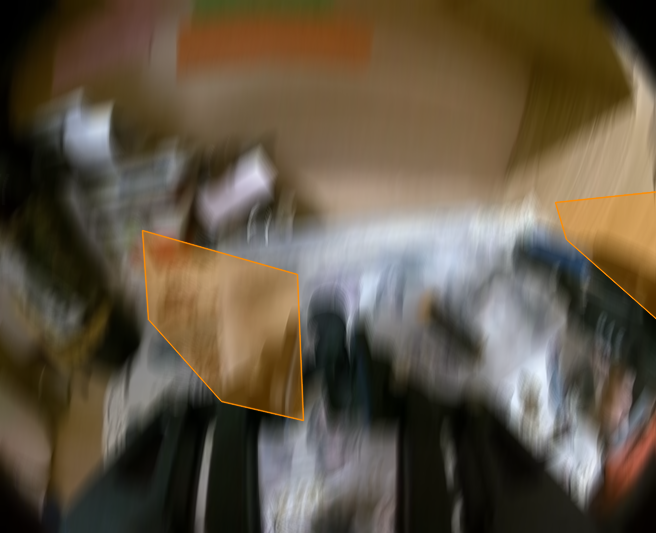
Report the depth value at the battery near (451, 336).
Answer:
about 19.6 cm
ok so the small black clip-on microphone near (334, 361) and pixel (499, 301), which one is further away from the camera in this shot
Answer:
pixel (499, 301)
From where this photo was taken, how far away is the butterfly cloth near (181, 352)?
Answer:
about 17.0 cm
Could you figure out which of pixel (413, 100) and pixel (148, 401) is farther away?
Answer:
pixel (413, 100)
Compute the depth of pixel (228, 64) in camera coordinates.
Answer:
about 17.9 cm
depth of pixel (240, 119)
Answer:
about 22.5 cm
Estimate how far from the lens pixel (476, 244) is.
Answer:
about 24.3 cm
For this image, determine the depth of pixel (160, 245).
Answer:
about 17.9 cm
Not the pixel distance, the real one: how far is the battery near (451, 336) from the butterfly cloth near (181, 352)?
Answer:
about 22.9 cm
